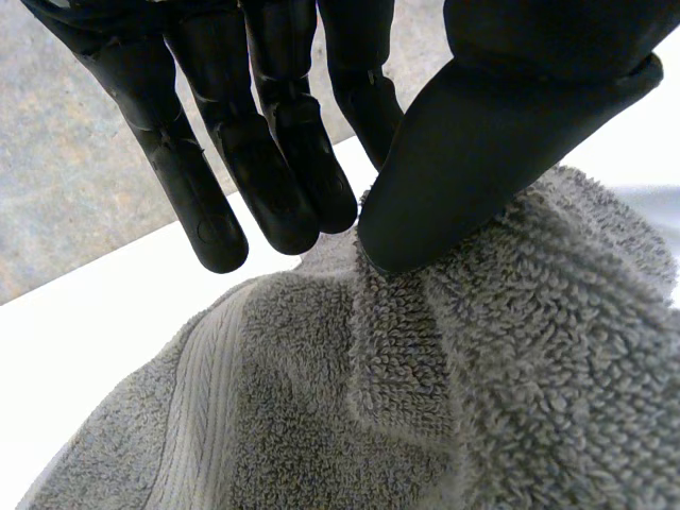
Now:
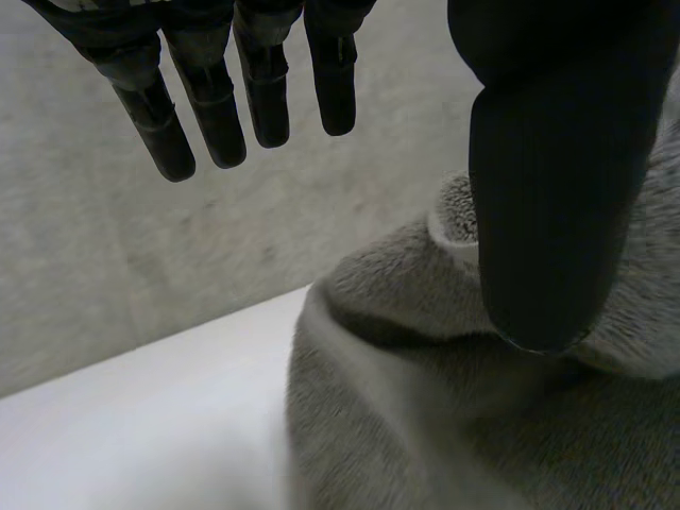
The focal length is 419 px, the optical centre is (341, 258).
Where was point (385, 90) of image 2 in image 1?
out of view
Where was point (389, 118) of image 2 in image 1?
out of view
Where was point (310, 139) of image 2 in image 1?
out of view
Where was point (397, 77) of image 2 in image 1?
out of view
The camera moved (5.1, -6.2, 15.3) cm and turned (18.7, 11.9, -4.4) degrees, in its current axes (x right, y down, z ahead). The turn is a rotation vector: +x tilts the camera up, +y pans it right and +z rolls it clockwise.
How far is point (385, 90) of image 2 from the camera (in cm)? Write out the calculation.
In image 1: out of view, so can't triangulate
Depth by eye ≈ 80.0 cm
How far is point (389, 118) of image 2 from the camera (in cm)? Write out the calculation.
In image 1: out of view, so can't triangulate
Depth by eye ≈ 81.1 cm
